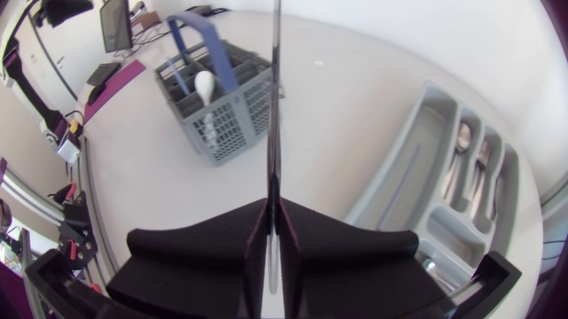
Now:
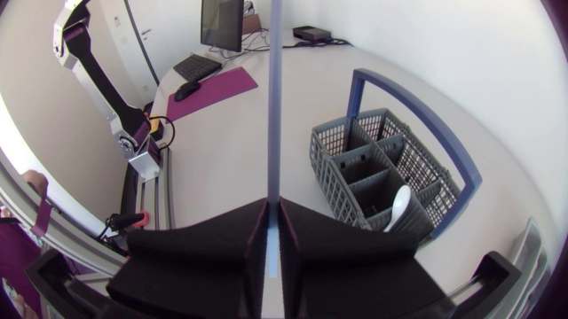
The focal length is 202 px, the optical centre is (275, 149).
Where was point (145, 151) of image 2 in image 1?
[66, 141]
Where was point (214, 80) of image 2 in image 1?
[115, 77]
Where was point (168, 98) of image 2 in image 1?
[84, 106]
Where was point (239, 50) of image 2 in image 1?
[131, 46]
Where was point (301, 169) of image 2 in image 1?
[170, 110]
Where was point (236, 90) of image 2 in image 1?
[131, 77]
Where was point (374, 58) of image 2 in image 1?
[248, 13]
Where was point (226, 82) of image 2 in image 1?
[124, 75]
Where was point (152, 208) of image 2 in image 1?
[77, 180]
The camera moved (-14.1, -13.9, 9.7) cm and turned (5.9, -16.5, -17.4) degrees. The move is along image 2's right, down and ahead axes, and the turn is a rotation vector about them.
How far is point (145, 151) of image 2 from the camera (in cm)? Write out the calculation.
Same point in image 1: (66, 141)
Lens distortion: too large to triangulate
Estimated depth: about 37.2 cm
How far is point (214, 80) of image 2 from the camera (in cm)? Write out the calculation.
Same point in image 1: (115, 77)
Lens distortion: too large to triangulate
Estimated depth: about 79.4 cm
